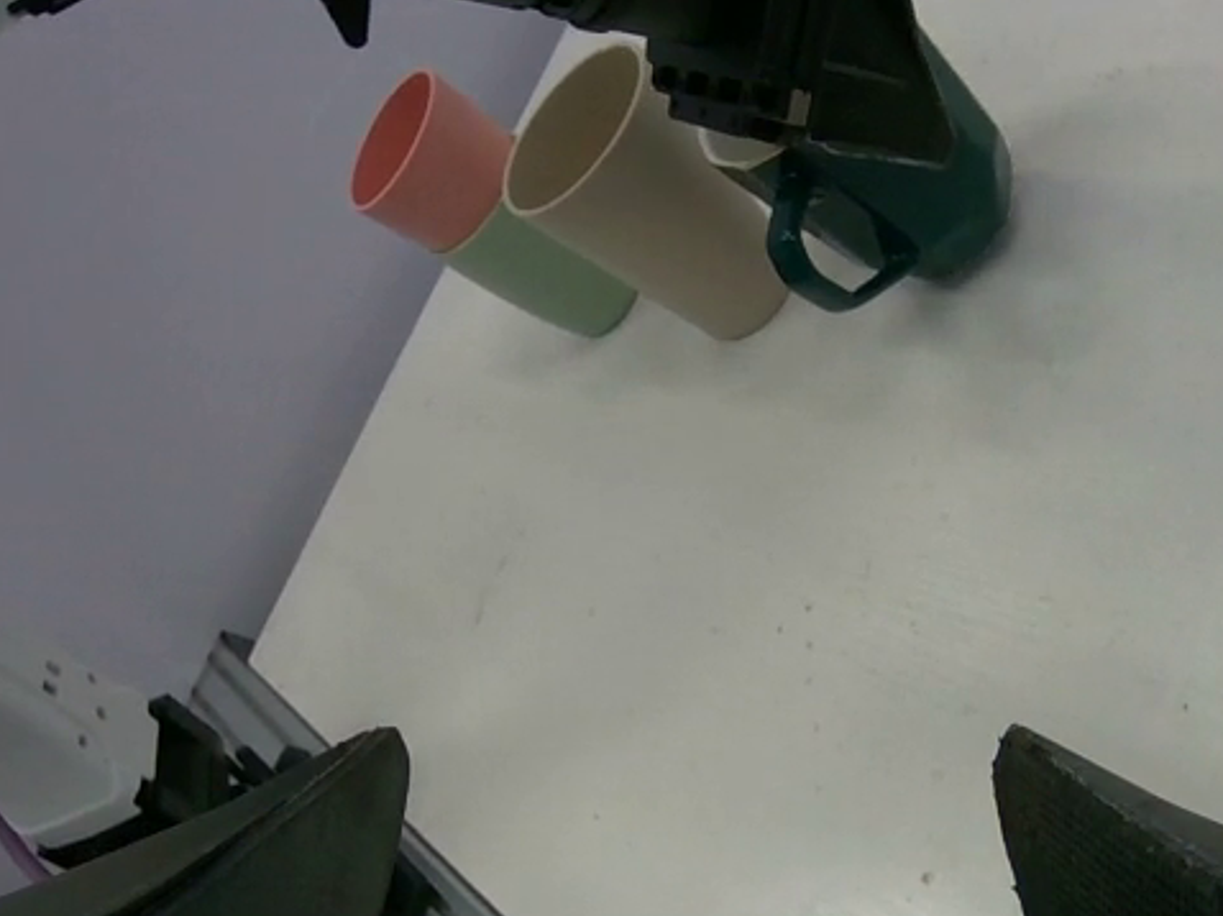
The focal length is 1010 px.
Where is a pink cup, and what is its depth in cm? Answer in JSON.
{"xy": [431, 165], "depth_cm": 48.4}
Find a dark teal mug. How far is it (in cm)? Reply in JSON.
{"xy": [924, 221], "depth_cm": 39.0}
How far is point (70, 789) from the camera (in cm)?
43.5
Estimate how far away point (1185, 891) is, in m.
0.09
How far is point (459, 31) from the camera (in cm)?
77.8
